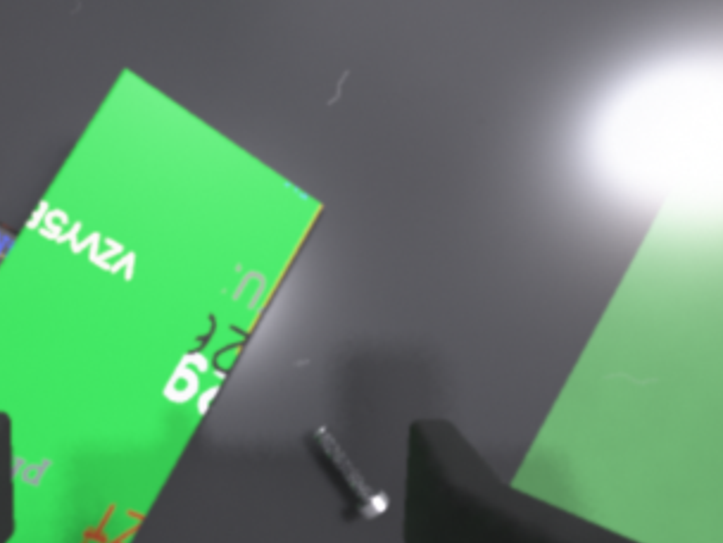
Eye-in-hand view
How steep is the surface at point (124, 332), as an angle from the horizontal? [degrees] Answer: 25°
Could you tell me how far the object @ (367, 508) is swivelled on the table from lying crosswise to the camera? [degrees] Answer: 53°
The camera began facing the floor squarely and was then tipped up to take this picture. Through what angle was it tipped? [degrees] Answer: 9°
